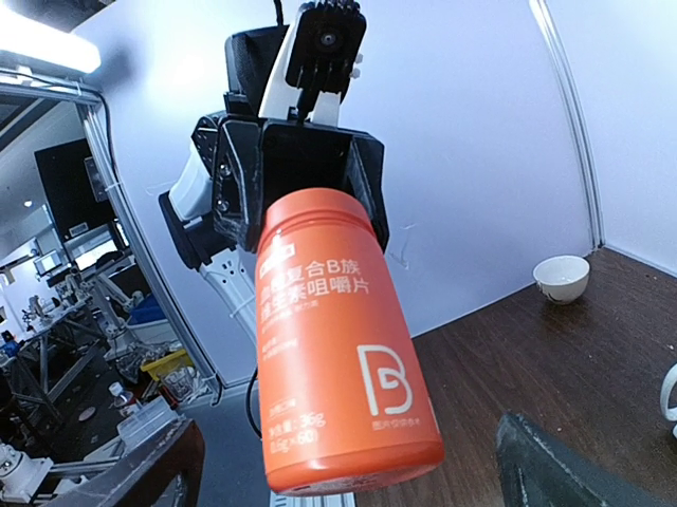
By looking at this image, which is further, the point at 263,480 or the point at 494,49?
the point at 494,49

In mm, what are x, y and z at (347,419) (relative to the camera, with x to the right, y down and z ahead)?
(1, 39, 78)

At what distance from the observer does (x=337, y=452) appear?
0.240 ft

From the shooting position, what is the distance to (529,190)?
2.411ft

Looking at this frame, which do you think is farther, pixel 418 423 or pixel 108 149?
pixel 108 149

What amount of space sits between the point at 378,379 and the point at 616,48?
784mm

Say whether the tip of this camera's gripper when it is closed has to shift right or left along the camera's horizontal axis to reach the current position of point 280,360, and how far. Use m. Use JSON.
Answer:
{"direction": "left", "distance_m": 0.019}

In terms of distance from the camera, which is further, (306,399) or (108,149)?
(108,149)

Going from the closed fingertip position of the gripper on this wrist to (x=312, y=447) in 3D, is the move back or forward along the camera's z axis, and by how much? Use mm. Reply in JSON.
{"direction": "back", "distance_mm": 17}

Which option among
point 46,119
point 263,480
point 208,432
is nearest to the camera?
point 263,480

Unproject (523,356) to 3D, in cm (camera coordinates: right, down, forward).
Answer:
(30.5, 18.0, 54.2)

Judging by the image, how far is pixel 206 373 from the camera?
762mm

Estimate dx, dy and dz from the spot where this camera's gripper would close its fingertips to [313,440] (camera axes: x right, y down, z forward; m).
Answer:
(-0.009, -0.010, -0.016)

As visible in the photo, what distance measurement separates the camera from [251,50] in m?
0.238

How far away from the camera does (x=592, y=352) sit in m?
0.468

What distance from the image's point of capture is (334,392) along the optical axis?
8.2 cm

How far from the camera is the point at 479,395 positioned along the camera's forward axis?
1.655ft

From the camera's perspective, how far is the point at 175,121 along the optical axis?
2.057 ft

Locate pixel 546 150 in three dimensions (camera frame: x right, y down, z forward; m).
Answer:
(0.465, -0.231, 0.714)

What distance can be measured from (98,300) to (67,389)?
115.27 inches

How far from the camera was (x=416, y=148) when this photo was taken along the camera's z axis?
0.690 metres

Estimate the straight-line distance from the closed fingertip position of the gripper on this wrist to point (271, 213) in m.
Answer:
0.087

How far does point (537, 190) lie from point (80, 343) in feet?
15.177

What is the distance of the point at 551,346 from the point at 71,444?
3226mm

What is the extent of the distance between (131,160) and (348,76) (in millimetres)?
634

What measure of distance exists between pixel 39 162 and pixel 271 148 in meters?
0.755

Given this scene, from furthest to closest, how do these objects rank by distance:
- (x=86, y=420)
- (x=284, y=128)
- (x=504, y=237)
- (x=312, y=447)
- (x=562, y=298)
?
(x=86, y=420), (x=504, y=237), (x=562, y=298), (x=284, y=128), (x=312, y=447)
